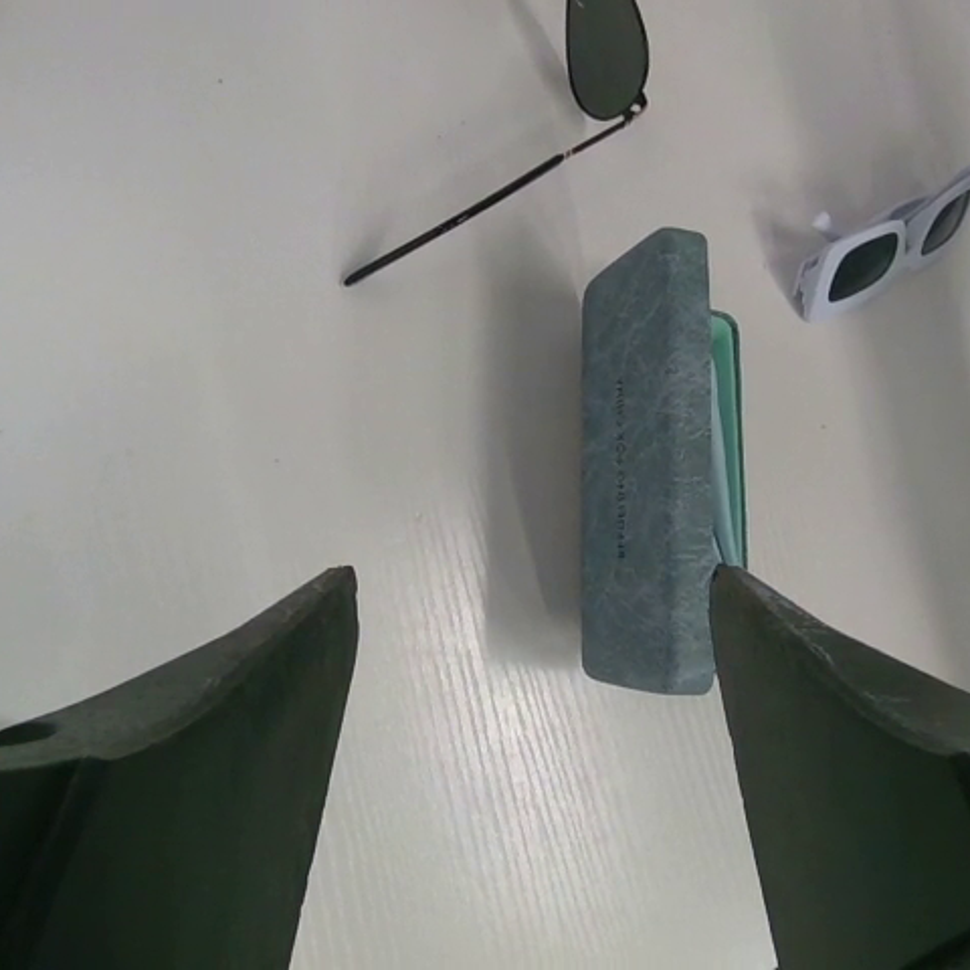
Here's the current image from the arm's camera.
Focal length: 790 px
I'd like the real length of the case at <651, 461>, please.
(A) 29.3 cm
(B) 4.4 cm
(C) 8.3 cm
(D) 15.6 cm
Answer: D
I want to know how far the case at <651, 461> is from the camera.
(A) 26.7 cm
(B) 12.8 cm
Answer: A
